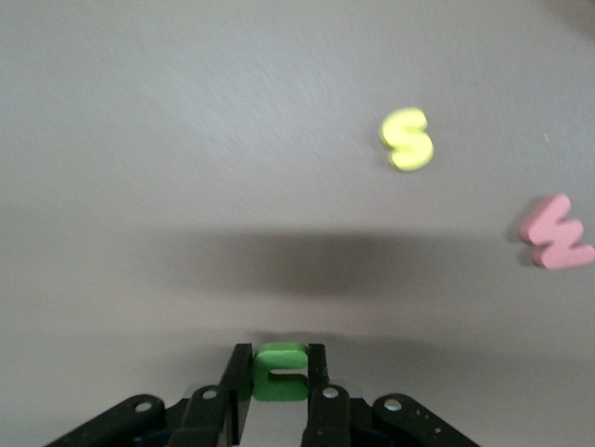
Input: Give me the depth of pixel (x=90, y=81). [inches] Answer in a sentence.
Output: Pixel (x=90, y=81) lies at roughly 6.7 inches from the camera.
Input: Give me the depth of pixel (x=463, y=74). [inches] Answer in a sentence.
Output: Pixel (x=463, y=74) lies at roughly 6.5 inches from the camera.
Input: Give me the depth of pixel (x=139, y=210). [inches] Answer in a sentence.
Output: Pixel (x=139, y=210) lies at roughly 6.9 inches from the camera.
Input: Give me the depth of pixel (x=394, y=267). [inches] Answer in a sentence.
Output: Pixel (x=394, y=267) lies at roughly 7.0 inches from the camera.
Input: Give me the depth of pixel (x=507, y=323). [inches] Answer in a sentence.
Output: Pixel (x=507, y=323) lies at roughly 7.1 inches from the camera.
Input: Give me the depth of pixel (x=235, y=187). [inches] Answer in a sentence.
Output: Pixel (x=235, y=187) lies at roughly 6.8 inches from the camera.
